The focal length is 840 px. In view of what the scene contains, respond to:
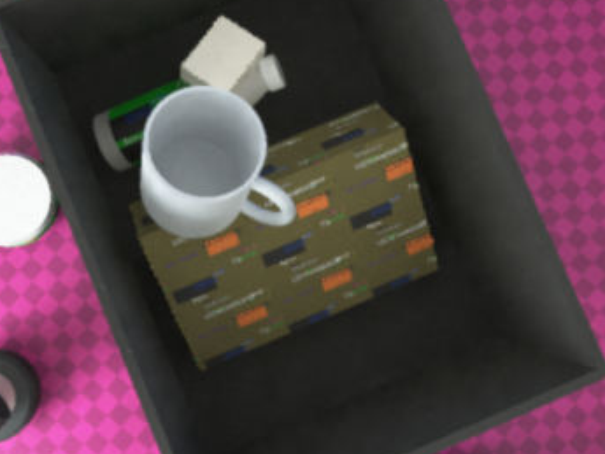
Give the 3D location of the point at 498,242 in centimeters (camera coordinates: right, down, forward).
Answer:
(15.4, 1.2, 67.8)

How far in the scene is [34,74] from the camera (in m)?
0.630

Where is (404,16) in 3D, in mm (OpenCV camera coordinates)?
(80, -166, 663)

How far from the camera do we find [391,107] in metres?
0.805

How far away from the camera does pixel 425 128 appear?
0.735 m

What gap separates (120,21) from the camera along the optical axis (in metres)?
0.702

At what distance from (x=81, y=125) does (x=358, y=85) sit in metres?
0.265

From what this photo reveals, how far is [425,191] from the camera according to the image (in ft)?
2.646

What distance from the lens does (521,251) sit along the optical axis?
637 mm

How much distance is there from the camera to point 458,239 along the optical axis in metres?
0.781

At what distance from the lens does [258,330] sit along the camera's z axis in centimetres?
73.0
